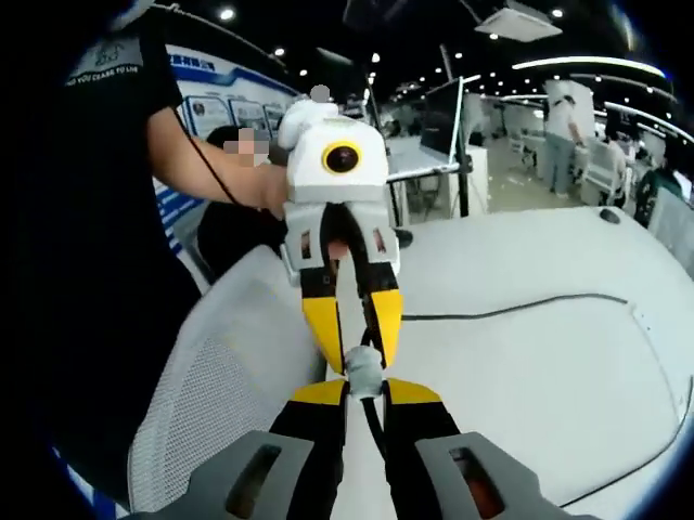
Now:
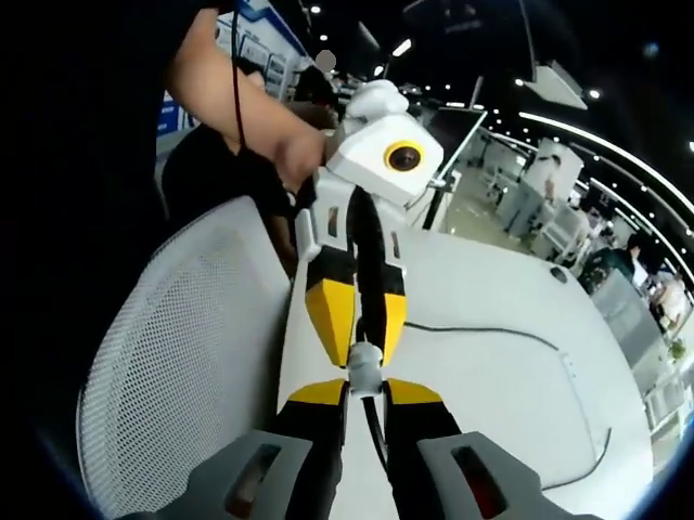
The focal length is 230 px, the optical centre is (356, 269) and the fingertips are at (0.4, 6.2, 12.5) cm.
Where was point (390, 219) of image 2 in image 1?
[371, 217]
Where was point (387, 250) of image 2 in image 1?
[370, 249]
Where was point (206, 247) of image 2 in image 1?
[231, 301]
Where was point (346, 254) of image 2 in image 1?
[323, 269]
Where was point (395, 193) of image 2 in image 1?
[363, 191]
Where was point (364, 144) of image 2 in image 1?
[302, 167]
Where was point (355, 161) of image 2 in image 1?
[305, 185]
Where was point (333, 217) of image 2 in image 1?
[306, 240]
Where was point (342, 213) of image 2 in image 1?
[314, 234]
